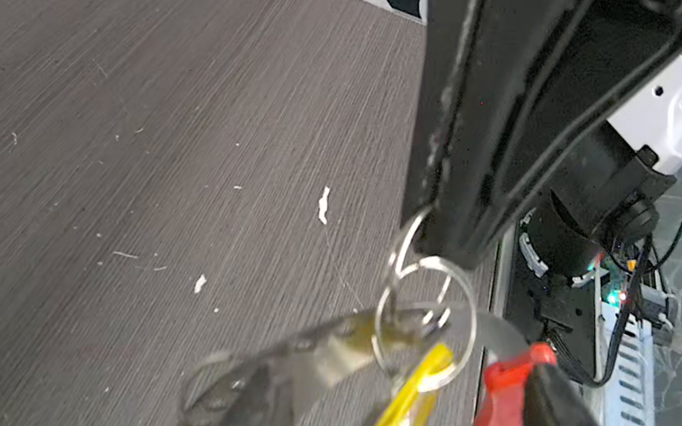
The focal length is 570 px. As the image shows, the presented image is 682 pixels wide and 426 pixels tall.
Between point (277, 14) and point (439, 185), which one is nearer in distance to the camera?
point (439, 185)

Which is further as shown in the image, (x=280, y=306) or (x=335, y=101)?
(x=335, y=101)

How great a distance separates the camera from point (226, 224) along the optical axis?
0.464 metres

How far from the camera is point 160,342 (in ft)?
1.348

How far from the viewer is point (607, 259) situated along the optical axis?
1.620 ft

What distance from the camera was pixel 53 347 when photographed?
40.0 cm

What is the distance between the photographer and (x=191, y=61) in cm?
55.2

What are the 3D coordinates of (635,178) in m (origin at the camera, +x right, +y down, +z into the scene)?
(0.192, -0.021, 0.355)

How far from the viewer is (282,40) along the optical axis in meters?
0.590

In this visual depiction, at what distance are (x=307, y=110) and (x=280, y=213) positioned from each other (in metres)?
0.112

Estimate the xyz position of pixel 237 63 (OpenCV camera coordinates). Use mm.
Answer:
(-101, -140, 560)

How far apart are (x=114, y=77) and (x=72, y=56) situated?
0.045m

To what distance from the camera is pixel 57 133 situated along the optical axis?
0.484 m

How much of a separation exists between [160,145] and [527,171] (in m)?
0.431

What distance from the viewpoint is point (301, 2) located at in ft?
2.075

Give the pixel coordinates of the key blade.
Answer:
(333, 354)

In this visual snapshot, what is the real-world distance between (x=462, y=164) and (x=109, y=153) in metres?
0.440

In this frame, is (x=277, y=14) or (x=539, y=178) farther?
(x=277, y=14)
